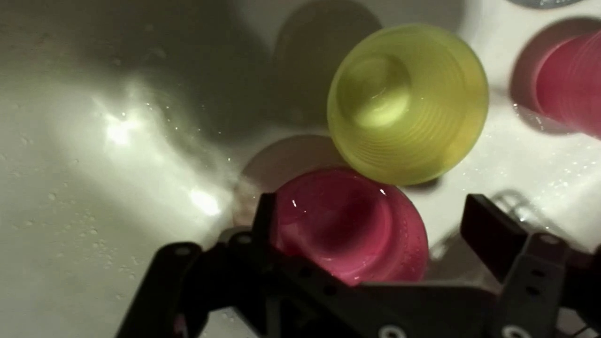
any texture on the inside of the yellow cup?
fine ridges or rings
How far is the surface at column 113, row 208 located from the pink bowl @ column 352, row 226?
around 6.8 inches
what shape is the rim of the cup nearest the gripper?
round
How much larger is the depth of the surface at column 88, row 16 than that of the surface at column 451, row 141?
around 2.0 inches
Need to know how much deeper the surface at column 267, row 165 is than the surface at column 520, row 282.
around 6.8 inches
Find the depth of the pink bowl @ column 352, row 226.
around 10.5 inches
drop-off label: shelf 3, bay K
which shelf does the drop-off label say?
shelf 3
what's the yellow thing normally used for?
It's normally used for holding a drink.
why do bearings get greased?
Grease cuts friction and wear between the moving parts.
